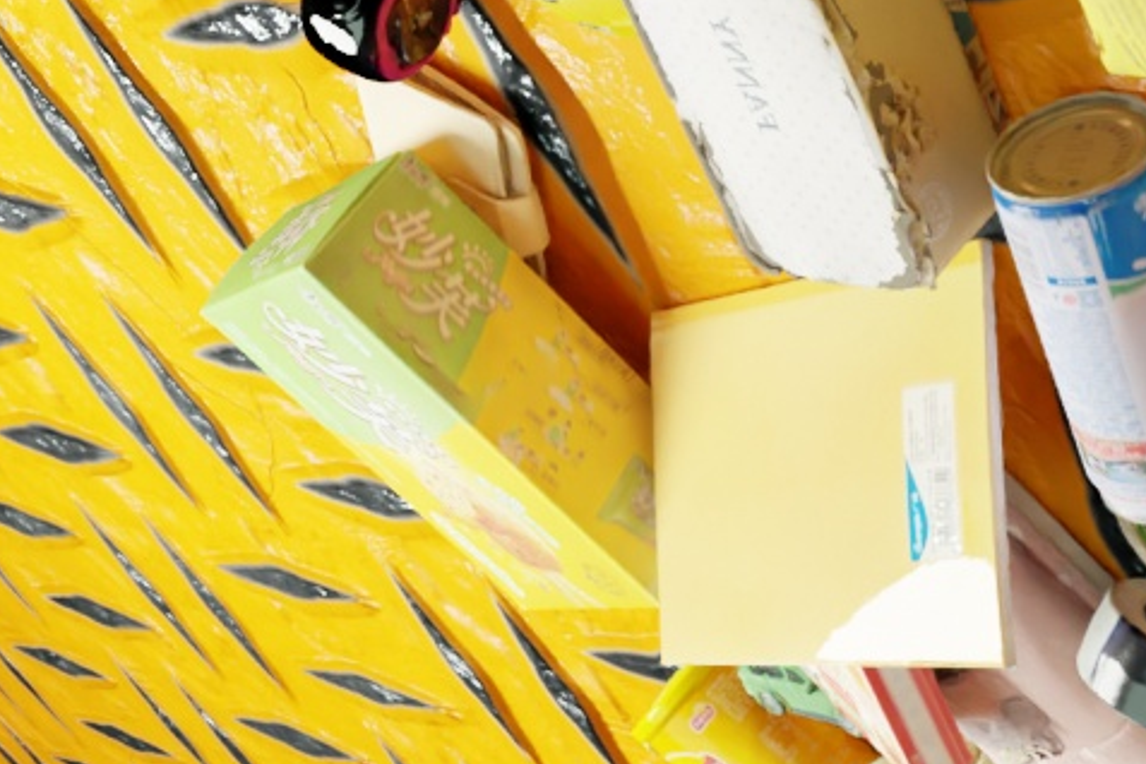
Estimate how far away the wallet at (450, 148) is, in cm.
90.4
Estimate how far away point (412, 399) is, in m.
0.911
